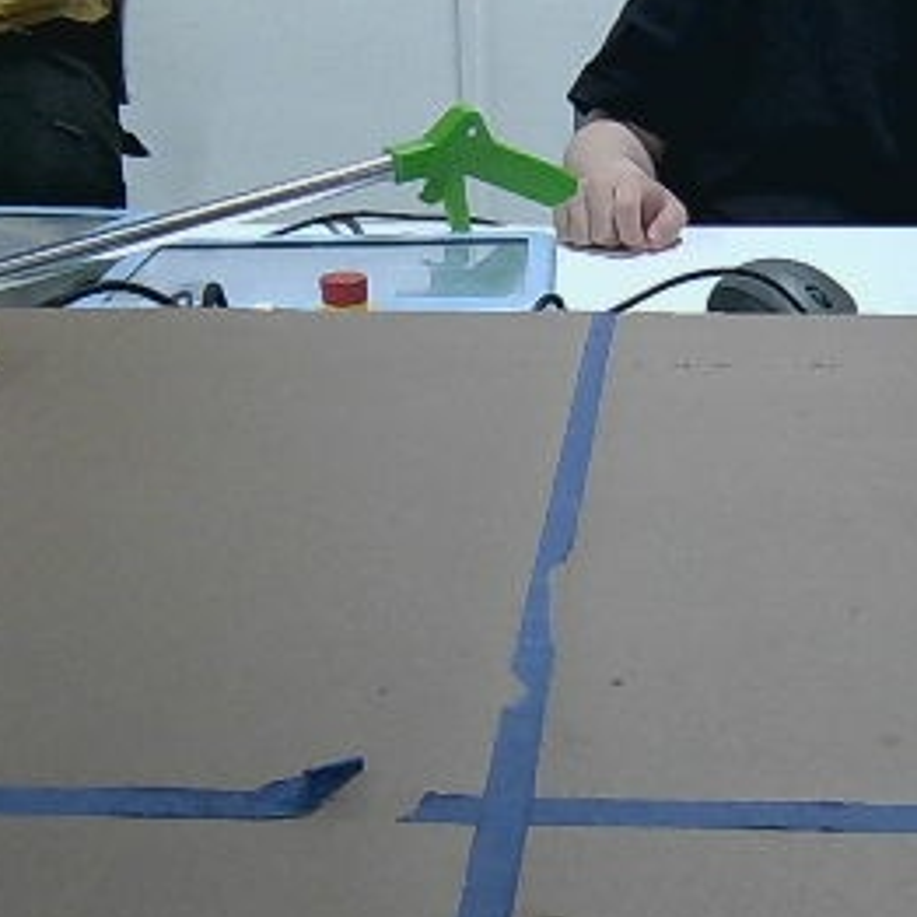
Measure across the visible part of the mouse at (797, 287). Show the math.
Physical span: about 8.3 cm
Edges: (715, 287), (845, 287)
Apparent span = 845 - 715 = 130 px
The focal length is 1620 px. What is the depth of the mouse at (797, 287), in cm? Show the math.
Distance from the camera = focal length * physical span / apparent span = 1620 * 8.3 / 130 = 103.4 cm
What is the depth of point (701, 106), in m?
1.466
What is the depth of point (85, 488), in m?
0.501
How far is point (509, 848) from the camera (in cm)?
32.1
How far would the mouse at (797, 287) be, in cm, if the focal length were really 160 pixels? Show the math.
Distance from the camera = focal length * physical span / apparent span = 160 * 8.3 / 130 = 10.2 cm
